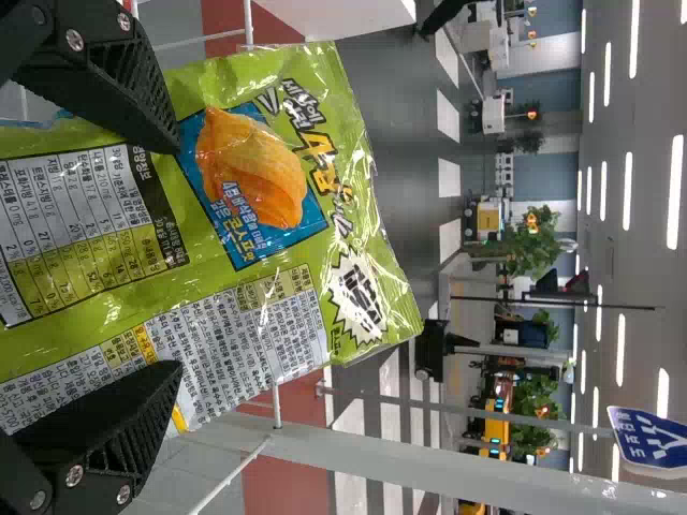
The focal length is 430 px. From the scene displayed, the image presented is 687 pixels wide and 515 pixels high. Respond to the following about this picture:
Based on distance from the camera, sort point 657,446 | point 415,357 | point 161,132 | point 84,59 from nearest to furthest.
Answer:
point 84,59 < point 161,132 < point 657,446 < point 415,357

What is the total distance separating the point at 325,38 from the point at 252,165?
243.7 centimetres

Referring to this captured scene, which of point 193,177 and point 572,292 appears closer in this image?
point 193,177

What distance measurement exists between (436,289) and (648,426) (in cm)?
343.6

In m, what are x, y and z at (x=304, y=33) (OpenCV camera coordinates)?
(-0.235, -1.188, 2.250)

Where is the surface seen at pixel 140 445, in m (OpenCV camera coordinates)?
(-0.061, 0.056, 0.123)

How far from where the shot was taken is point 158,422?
13.4 centimetres

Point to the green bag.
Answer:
[259, 247]

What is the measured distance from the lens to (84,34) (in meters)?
0.106

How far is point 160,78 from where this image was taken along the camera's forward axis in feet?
0.458

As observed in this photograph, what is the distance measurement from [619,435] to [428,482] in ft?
6.710

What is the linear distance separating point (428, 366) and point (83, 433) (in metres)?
4.323

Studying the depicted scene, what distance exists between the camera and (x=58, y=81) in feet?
0.365

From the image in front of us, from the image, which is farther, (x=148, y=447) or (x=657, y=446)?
(x=657, y=446)

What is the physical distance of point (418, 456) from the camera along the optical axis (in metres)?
0.209

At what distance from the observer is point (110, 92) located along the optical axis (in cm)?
11.9

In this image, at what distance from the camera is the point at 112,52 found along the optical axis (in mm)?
117

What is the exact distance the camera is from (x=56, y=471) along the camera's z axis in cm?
9.1
